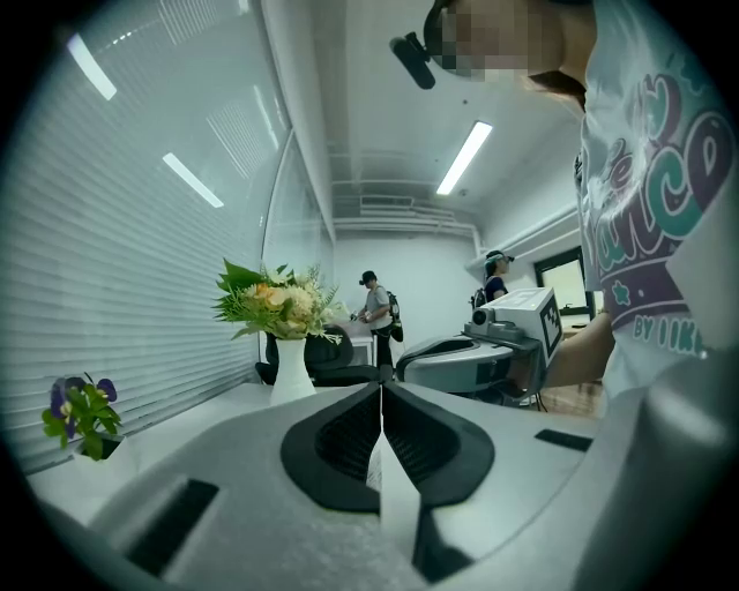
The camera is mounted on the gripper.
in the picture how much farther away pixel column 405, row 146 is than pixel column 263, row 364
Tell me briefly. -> Just about 143 cm.
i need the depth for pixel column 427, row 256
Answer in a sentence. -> Its depth is about 331 cm.
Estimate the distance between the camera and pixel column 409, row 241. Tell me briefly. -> 334 cm from the camera.
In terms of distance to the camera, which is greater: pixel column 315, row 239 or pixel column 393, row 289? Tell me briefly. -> Pixel column 393, row 289.
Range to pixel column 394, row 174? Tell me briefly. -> Estimated at 256 cm.
